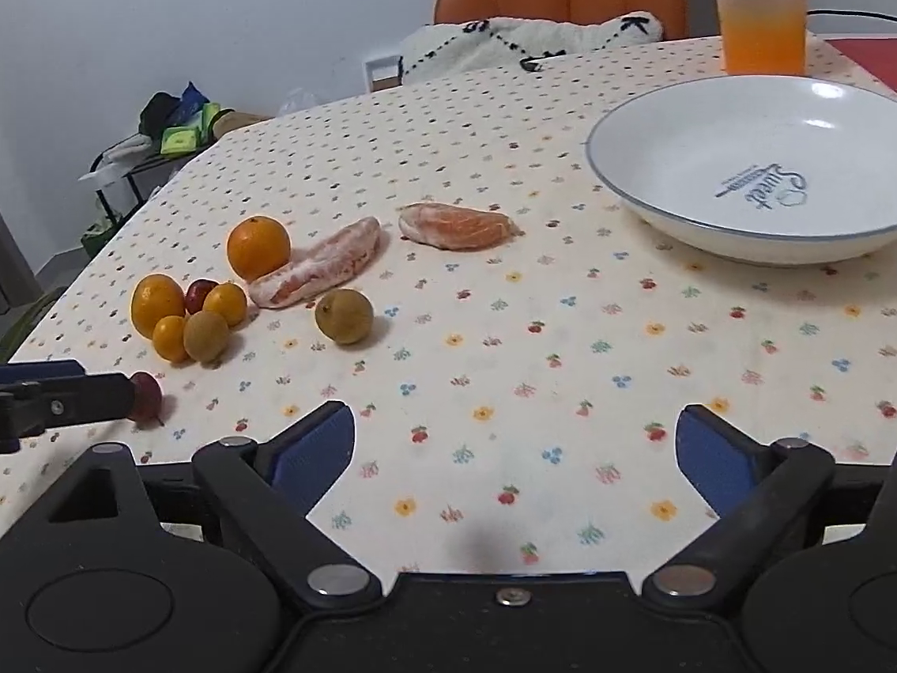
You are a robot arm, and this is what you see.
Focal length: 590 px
Can you tell me if the brownish-green fruit seen at (x=344, y=315) is too wide for a gripper that opens to 5 centimetres? Answer: no
in this photo, which way does the brownish-green fruit seen at (x=344, y=315) have to slide to end up at the white bowl seen at (x=762, y=168): right or left? Answer: right
To get the white bowl seen at (x=762, y=168) onto the brownish-green fruit seen at (x=344, y=315), is the required image direction down or up? Answer: down
